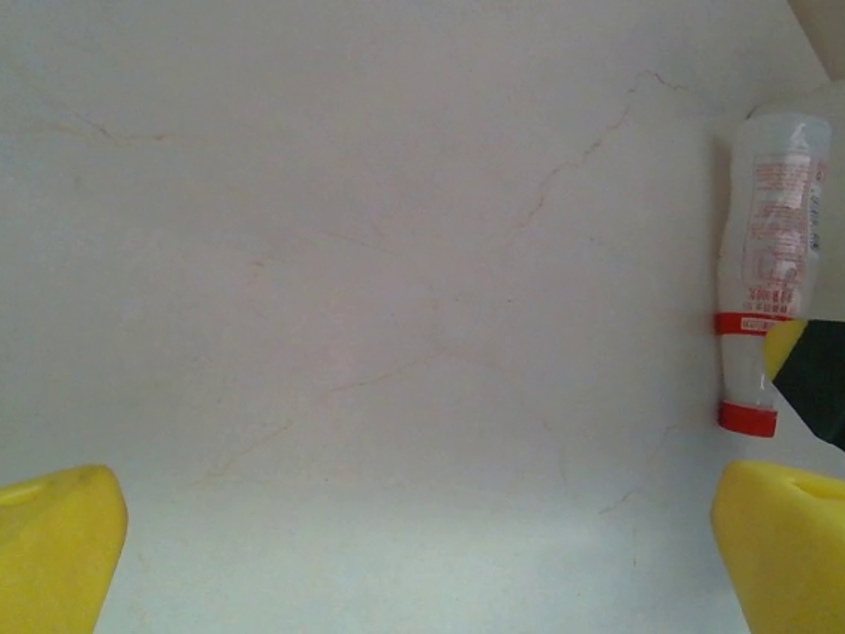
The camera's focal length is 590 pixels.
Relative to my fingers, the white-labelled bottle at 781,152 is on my right.
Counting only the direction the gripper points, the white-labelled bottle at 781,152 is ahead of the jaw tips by 29.3 cm.
